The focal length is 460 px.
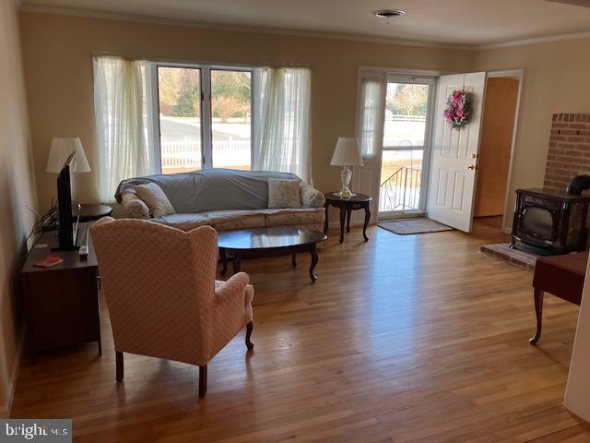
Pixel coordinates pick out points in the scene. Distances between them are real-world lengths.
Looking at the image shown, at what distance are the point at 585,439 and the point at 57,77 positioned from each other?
5286mm

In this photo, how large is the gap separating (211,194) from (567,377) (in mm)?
3799

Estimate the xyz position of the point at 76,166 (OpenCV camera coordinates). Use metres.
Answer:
(-1.99, -0.50, 4.21)

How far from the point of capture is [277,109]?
18.6 feet

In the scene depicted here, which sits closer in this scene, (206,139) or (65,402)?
(65,402)

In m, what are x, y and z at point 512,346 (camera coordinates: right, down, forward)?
(1.54, 0.89, 3.28)

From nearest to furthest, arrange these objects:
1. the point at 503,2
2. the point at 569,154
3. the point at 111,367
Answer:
the point at 111,367 → the point at 503,2 → the point at 569,154

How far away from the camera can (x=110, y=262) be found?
245cm

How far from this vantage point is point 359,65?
607cm

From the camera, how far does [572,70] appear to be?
17.4ft

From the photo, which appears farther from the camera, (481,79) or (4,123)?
(481,79)

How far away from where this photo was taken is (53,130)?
4848 millimetres

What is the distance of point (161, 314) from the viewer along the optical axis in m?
2.50

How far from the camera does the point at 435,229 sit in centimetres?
645

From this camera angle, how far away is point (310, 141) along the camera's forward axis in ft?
19.4

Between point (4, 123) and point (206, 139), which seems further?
point (206, 139)

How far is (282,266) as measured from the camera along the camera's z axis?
488 centimetres

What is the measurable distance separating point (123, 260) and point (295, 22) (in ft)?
12.1

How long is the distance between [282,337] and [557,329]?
6.94 feet

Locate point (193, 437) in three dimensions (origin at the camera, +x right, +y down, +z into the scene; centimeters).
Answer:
(-51, 107, 229)

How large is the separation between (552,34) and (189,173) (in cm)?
453

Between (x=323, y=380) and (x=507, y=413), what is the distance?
104cm

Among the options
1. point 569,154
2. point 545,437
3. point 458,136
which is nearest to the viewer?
point 545,437
